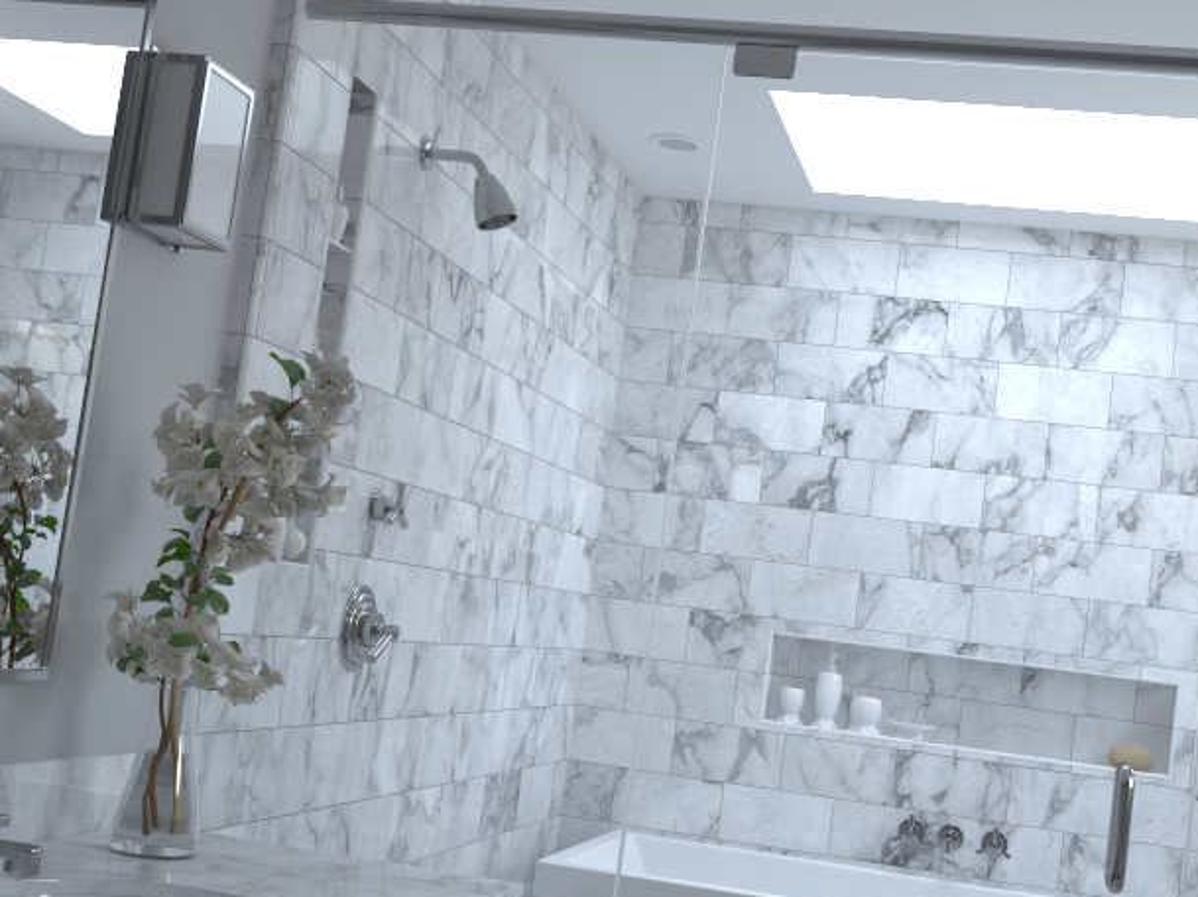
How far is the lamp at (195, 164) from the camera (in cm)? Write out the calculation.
Endpoints: (204, 56), (173, 247)
Real span ≈ 28.4 cm
Apparent span = √((204 - 173)² + (247 - 56)²) = 193 px
Focal length ≈ 1740 px
Distance from the camera = focal length × real span / apparent span = 1740 × 28.4 / 193 = 256.0 cm
